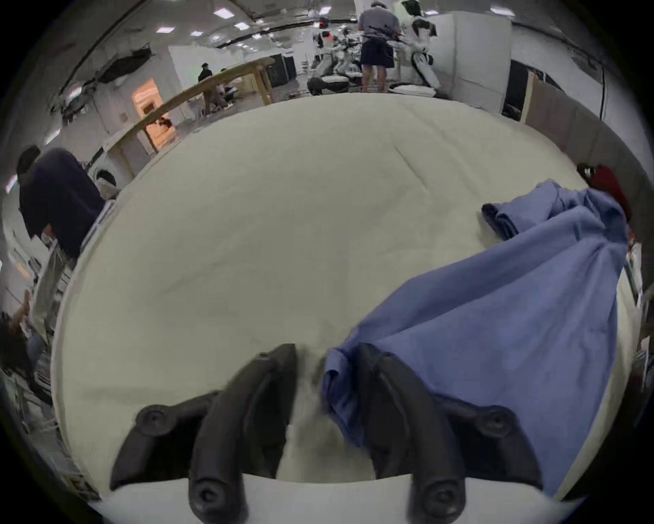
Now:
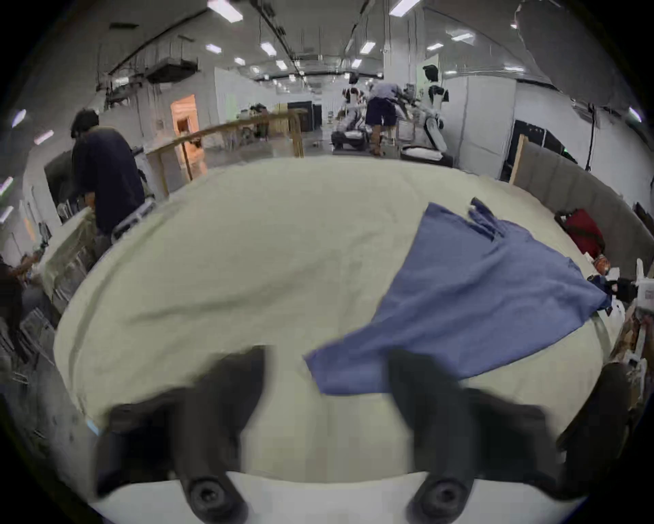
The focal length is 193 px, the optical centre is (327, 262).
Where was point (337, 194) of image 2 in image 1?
[314, 133]
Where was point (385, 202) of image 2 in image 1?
[394, 136]
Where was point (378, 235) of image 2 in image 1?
[402, 198]
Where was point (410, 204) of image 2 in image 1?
[433, 138]
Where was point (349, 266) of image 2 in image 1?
[351, 295]
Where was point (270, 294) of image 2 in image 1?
[194, 380]
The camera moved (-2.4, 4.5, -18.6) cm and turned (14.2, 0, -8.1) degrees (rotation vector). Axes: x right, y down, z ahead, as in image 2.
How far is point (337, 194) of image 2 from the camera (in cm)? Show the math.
Match in image 1: (314, 133)
Lens distortion: too large to triangulate
Estimated depth ≈ 51.5 cm
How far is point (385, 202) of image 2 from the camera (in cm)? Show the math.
Match in image 1: (394, 136)
Lens distortion: too large to triangulate
Estimated depth ≈ 47.6 cm
